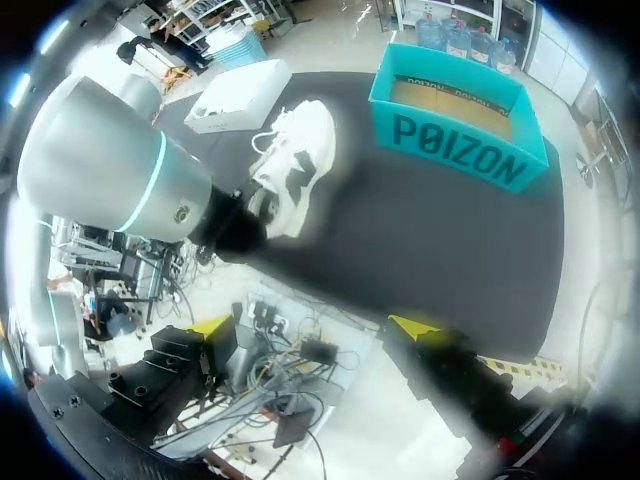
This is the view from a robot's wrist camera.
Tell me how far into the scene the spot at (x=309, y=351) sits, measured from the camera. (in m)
1.061
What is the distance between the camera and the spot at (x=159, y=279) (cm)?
166.1
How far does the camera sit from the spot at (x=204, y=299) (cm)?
152.4
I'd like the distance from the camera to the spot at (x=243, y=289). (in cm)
140.3
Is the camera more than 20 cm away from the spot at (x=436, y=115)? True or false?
True.
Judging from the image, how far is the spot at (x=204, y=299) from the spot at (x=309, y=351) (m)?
0.994
